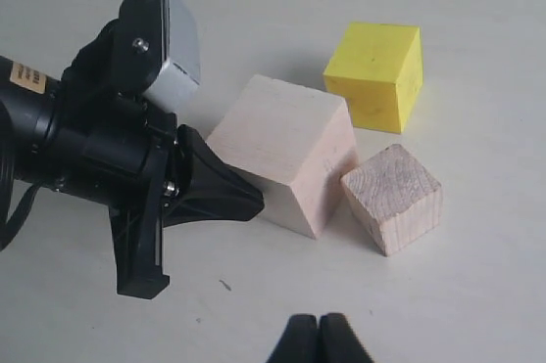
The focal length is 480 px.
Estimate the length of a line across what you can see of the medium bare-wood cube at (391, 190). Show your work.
Actual size ≈ 6.9 cm
Edges: (369, 158), (423, 235)
Size in the image = sqrt((423 - 369)^2 + (235 - 158)^2) = 94 px
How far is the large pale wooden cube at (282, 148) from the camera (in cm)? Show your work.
Actual size ≈ 8.2 cm
Edges: (263, 191), (311, 88)
Size in the image = sqrt((311 - 263)^2 + (191 - 88)^2) = 114 px
Depth = focal length * actual size / size in the image = 480 * 8.2 / 114 = 34.5 cm
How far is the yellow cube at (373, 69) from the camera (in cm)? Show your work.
Actual size ≈ 8.3 cm
Edges: (369, 129), (377, 24)
Size in the image = sqrt((377 - 369)^2 + (129 - 24)^2) = 105 px
Depth = focal length * actual size / size in the image = 480 * 8.3 / 105 = 37.9 cm
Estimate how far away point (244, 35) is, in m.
0.523
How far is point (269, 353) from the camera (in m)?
0.339
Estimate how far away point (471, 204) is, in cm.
35.8
